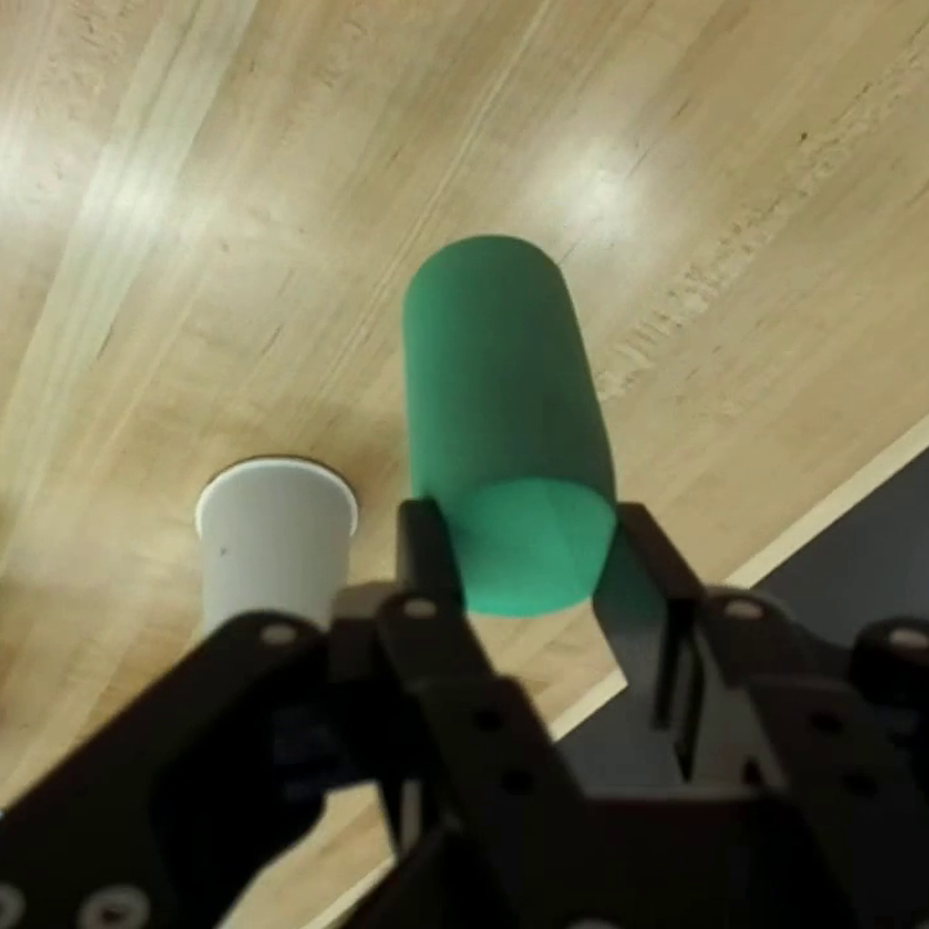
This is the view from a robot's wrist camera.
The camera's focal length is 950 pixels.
Input: If the white paper cup at (280,505) gets picked up only if it is not farther from the camera than the green cyl at (509,443), does the white paper cup at (280,505) get picked up?
Output: no
Input: Which direction should a lid resting on the white paper cup at (280,505) be shifted in the image to cover the green cyl at (509,443) instead, left or right?
Output: right
Input: If this photo were flipped horizontally, which side of the white paper cup at (280,505) would the green cyl at (509,443) appear on, left or right?
Output: left
Input: If a robot cleared objects in order of distance from the camera, nearest first, would the green cyl at (509,443) be cleared before the white paper cup at (280,505)?
Output: yes
